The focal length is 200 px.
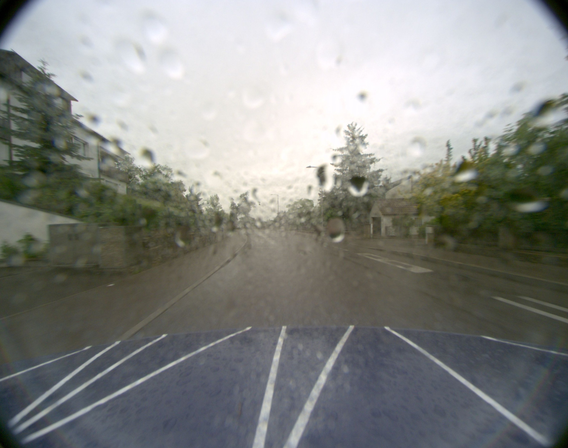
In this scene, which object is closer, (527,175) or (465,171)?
(527,175)

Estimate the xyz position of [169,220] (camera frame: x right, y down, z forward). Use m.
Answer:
(-5.71, -0.29, 9.86)

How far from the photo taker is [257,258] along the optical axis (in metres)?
10.3

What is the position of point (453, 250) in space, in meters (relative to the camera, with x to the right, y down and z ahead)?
(7.97, 1.13, 9.43)

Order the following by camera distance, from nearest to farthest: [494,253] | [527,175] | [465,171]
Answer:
[527,175], [494,253], [465,171]

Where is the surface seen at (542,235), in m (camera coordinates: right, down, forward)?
(8.45, 0.30, 6.54)

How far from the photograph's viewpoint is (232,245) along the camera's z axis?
16409 millimetres

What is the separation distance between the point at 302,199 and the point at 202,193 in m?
24.5

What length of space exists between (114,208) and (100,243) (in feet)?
8.14

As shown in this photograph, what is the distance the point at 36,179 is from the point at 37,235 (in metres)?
4.04

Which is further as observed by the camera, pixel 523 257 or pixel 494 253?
pixel 494 253

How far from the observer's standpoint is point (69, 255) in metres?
5.84

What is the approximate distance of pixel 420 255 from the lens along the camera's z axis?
843 centimetres

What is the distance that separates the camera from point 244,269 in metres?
7.90

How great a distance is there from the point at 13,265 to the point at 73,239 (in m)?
1.88

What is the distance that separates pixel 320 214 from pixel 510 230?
2282cm

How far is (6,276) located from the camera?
5.52 meters

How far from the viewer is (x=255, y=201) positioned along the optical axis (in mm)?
66669

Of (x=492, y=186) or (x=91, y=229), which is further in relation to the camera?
(x=492, y=186)

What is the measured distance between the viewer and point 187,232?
11.5 metres

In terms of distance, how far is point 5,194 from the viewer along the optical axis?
20.6 feet

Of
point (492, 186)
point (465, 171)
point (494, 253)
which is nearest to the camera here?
point (494, 253)

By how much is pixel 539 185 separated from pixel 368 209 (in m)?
23.4
